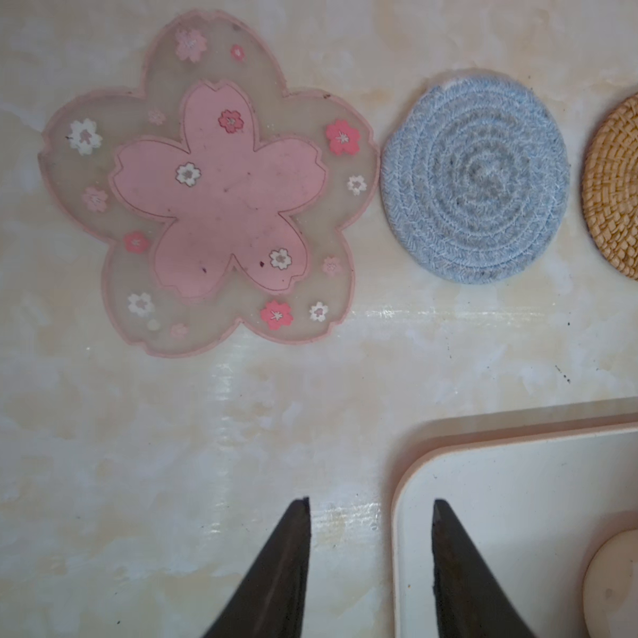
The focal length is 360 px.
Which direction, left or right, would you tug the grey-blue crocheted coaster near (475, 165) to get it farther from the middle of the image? right
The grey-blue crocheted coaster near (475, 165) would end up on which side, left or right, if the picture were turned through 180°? left
